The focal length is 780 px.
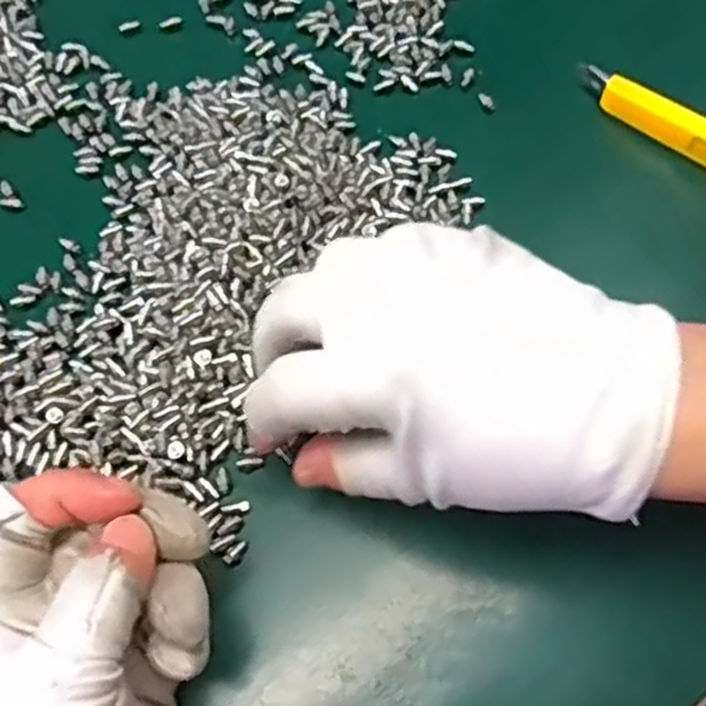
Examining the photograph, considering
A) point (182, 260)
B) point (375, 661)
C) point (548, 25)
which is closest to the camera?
point (375, 661)

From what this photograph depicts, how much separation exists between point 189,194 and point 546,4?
1.097ft

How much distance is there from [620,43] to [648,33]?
2.0 centimetres

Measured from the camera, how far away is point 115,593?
212mm

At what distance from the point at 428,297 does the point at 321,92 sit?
183 mm

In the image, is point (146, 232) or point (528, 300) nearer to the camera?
point (528, 300)

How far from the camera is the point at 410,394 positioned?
0.21 metres

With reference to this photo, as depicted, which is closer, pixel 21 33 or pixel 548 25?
pixel 21 33

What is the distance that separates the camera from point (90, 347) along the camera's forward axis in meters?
0.32

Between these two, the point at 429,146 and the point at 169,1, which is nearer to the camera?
the point at 429,146

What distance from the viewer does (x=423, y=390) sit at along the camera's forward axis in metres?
0.21

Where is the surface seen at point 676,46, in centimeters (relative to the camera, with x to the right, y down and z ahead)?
(20.8, -19.6, 50.8)

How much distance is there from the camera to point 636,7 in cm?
51.0

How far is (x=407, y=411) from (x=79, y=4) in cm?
30.7

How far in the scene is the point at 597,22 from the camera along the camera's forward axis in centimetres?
53.4

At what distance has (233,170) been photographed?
0.35 m

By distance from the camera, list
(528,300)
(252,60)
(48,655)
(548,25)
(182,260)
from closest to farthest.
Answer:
(48,655)
(528,300)
(182,260)
(252,60)
(548,25)

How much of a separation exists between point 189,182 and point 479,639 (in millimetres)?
225

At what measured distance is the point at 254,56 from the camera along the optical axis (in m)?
0.38

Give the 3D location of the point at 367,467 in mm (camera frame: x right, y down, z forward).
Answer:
(5, 36, 243)

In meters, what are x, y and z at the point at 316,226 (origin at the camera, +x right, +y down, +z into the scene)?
(-0.015, -0.052, 0.331)

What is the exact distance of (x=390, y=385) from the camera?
0.698ft
